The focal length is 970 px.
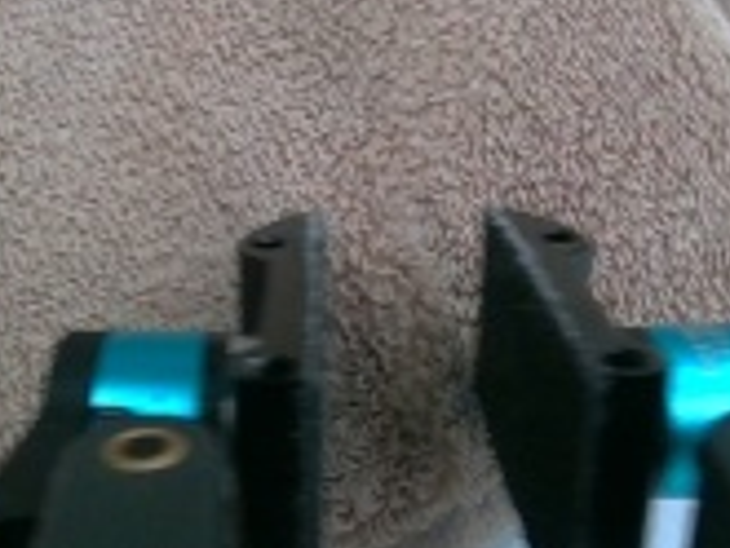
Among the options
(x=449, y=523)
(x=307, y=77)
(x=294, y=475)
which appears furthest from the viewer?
(x=307, y=77)

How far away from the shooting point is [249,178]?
0.11 m

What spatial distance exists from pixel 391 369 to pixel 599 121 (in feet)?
0.12

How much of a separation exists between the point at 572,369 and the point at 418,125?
0.146 ft

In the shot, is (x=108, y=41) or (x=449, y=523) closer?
(x=449, y=523)

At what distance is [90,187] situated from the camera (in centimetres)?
11.0

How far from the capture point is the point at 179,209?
0.358 feet

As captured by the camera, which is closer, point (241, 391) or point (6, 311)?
point (241, 391)

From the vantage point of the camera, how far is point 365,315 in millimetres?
104

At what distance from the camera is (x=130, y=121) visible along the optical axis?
11.5cm

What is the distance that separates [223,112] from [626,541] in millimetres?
67

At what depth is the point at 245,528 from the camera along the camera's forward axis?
3.07 inches

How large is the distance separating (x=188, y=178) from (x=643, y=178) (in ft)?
0.17

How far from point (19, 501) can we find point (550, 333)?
0.04 metres

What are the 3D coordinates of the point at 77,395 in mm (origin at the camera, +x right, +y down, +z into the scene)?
(-23, 10, 77)

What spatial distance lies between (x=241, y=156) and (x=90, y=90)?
22 mm

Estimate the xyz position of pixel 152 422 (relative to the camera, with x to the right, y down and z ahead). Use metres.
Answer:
(-0.016, 0.011, 0.073)

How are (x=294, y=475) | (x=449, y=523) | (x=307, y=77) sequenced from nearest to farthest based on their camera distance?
(x=294, y=475), (x=449, y=523), (x=307, y=77)

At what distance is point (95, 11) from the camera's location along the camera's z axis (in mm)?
124

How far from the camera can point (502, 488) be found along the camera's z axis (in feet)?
0.32

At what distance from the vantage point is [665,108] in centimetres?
11.2

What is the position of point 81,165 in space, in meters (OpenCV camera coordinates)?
(-0.034, -0.013, 0.112)
